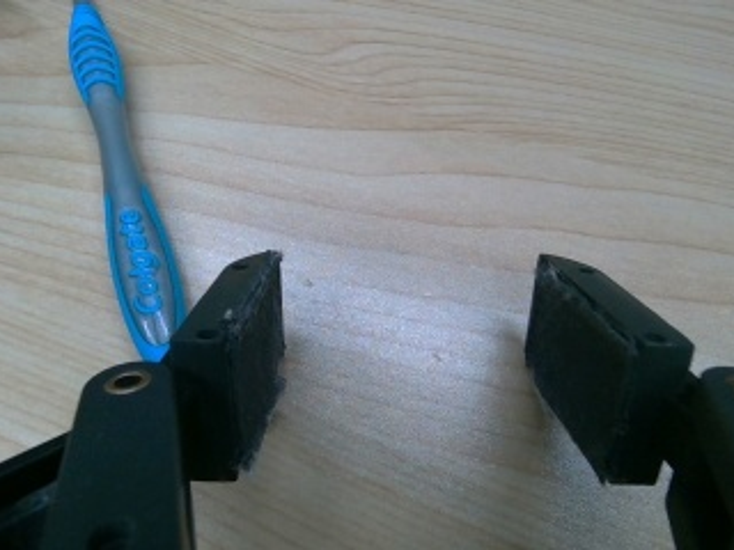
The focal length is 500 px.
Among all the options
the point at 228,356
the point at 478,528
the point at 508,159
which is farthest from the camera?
the point at 508,159

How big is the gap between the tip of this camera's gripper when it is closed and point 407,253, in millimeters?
15

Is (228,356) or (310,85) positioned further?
(310,85)

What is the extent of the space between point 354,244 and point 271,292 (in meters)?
0.039

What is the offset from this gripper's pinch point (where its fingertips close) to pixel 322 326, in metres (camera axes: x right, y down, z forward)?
(-0.019, 0.005, -0.001)

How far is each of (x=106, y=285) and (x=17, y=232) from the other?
3.0 centimetres

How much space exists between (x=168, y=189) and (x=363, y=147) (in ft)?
0.174

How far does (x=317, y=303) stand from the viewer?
11.4 centimetres

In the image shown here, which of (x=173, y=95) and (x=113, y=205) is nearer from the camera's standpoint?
(x=113, y=205)

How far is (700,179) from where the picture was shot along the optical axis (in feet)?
0.441

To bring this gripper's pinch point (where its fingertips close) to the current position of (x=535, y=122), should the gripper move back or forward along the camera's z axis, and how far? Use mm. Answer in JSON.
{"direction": "forward", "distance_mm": 31}

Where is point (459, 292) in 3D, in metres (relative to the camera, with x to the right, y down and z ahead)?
(0.022, 0.004, 0.116)

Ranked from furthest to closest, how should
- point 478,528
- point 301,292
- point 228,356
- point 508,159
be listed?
point 508,159 > point 301,292 > point 478,528 > point 228,356

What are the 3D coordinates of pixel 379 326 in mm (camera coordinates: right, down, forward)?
(3, 12, 112)

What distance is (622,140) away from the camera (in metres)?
0.141

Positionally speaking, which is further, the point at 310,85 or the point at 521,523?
the point at 310,85

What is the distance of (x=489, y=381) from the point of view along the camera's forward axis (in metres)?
0.106

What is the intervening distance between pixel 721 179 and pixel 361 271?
0.335 ft

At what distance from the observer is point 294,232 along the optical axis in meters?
0.124

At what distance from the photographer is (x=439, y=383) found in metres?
0.106

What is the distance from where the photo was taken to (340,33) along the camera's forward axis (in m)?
0.162

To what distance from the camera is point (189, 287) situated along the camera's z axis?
0.116 metres

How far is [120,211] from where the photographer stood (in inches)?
4.70

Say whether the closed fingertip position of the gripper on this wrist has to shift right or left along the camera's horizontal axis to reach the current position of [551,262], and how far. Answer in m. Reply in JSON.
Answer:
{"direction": "right", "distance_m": 0.024}

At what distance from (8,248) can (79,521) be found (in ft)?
0.331

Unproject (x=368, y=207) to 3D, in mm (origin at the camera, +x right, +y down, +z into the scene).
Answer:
(0, -17, 128)

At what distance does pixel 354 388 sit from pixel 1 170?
0.112m
